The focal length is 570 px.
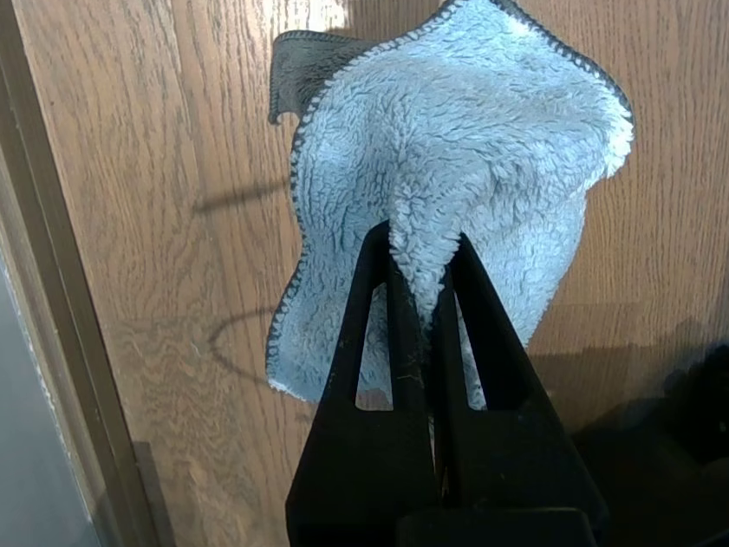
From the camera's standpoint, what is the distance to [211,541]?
0.67 meters

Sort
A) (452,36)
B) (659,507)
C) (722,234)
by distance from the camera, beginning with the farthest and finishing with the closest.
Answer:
(722,234) → (659,507) → (452,36)

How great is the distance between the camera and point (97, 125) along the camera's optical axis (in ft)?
1.51

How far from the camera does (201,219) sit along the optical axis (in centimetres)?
49.7

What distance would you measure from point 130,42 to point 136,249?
17.5 centimetres

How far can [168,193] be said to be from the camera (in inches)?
19.19

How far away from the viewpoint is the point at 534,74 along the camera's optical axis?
0.482 feet

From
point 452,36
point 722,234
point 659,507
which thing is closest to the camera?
point 452,36

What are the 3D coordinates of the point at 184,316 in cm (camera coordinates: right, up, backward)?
(-17.1, -4.1, -53.8)

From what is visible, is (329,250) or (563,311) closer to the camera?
(329,250)

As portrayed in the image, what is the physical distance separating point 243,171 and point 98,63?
0.452 feet

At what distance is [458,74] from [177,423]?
0.54 meters

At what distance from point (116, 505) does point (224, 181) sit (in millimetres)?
358

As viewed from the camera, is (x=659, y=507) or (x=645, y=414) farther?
(x=645, y=414)

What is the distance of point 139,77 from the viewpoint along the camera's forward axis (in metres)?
0.45

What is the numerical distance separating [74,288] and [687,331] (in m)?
0.57

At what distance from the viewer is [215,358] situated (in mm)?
558

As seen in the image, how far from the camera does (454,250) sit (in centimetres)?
12.0

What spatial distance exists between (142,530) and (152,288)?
0.979 feet

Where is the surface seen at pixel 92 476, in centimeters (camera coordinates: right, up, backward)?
(-26.0, -19.4, -54.1)

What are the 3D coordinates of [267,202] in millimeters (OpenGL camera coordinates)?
(-83, 62, -490)

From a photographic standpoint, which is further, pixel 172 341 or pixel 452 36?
pixel 172 341

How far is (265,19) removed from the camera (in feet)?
1.41
